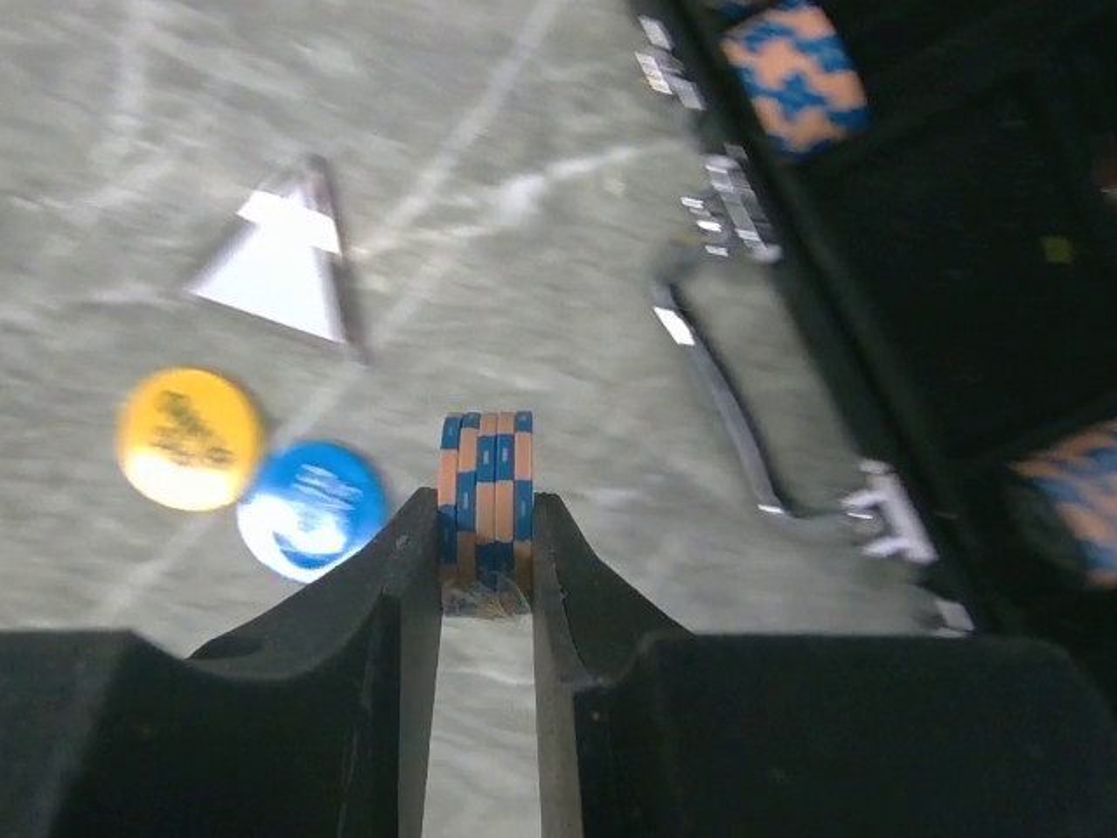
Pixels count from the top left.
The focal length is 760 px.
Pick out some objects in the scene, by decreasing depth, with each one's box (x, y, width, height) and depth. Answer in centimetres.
yellow round disc: [117, 368, 148, 144]; 26.3 cm
blue round disc: [237, 442, 152, 141]; 26.0 cm
white triangular object: [188, 157, 166, 187]; 25.3 cm

